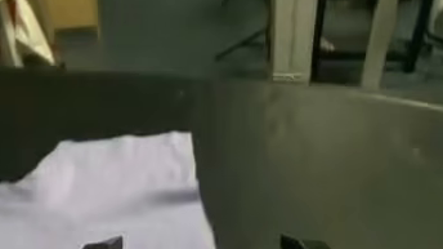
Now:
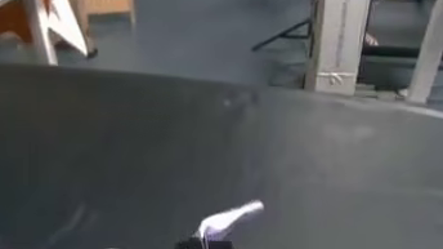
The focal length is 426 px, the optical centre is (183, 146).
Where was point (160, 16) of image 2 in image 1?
[125, 29]
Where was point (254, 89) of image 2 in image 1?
[207, 81]
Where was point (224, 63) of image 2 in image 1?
[189, 72]
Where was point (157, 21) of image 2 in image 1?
[123, 34]
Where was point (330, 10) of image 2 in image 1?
[281, 16]
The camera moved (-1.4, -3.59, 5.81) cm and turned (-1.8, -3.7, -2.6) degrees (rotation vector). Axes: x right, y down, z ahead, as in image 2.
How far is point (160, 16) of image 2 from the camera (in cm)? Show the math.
In image 1: (125, 29)
Lens distortion: small
With the camera's turn undone = (125, 29) rotated by (1.8, 3.7, 2.6) degrees = (158, 13)
Disparity in y = 13 − 16 = -3 px, too small to triangulate
Depth by eye ≈ 289.4 cm
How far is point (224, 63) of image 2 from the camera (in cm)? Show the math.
In image 1: (189, 72)
Lens distortion: small
With the camera's turn undone = (189, 72) rotated by (1.8, 3.7, 2.6) degrees = (220, 59)
Disparity in x = 220 − 224 = -4 px, too small to triangulate
Depth by eye ≈ 230.2 cm
